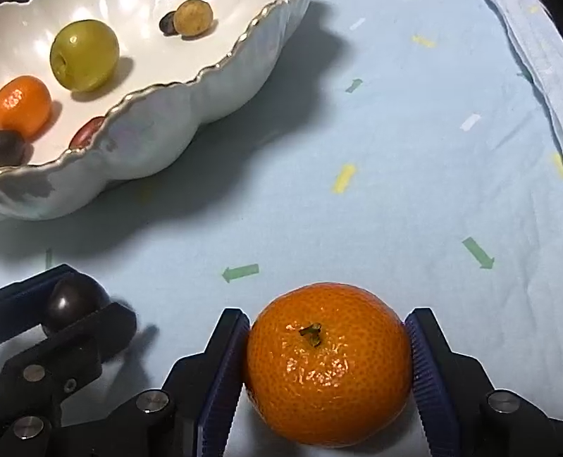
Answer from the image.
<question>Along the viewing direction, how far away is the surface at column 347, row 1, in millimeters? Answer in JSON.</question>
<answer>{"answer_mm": 270}</answer>
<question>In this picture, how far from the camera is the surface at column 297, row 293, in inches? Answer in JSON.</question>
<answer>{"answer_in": 4.5}</answer>
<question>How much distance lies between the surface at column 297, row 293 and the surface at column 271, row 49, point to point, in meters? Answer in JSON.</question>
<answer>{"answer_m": 0.106}</answer>
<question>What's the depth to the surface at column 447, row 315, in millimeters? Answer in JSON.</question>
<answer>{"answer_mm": 136}</answer>
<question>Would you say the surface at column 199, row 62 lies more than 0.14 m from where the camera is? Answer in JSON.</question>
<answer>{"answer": true}</answer>
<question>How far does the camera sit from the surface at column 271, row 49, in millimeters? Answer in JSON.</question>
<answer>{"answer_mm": 168}</answer>
